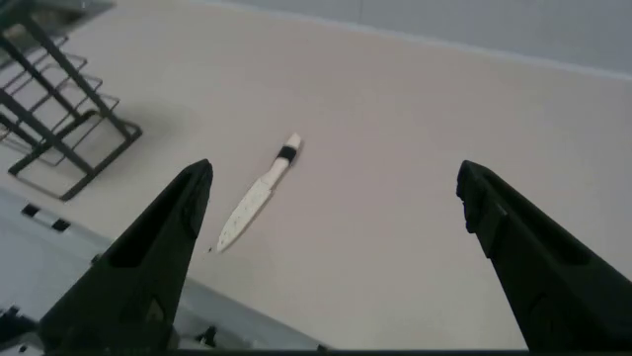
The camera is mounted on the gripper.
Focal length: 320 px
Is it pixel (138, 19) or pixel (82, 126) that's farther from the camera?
Pixel (138, 19).

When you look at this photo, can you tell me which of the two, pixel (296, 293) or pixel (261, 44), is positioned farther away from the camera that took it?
Pixel (261, 44).

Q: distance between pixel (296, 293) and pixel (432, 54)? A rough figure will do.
Approximately 45 cm.

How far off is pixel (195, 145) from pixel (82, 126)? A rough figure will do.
Approximately 20 cm.

